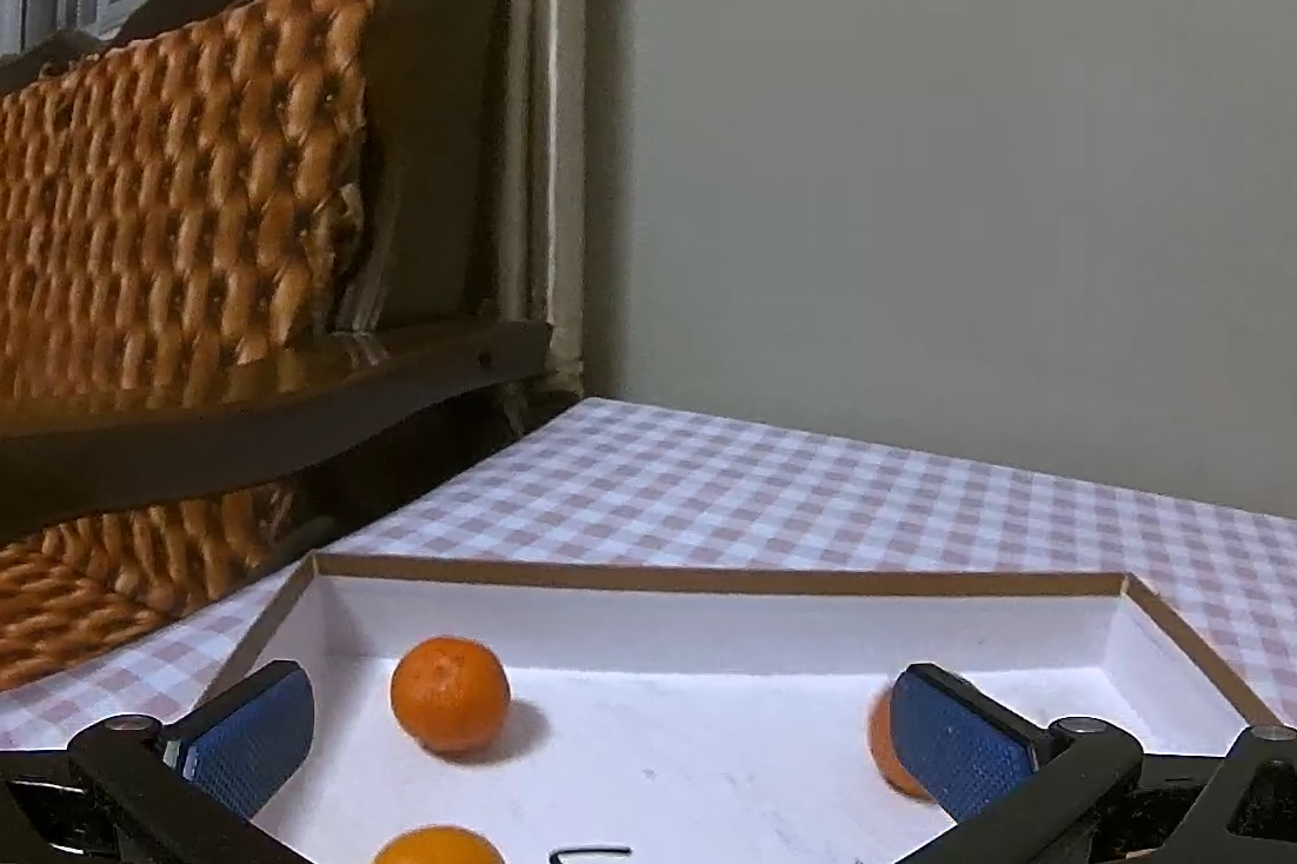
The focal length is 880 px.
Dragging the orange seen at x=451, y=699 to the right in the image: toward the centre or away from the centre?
Toward the centre

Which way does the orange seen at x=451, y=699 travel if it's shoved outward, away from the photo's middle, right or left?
Left

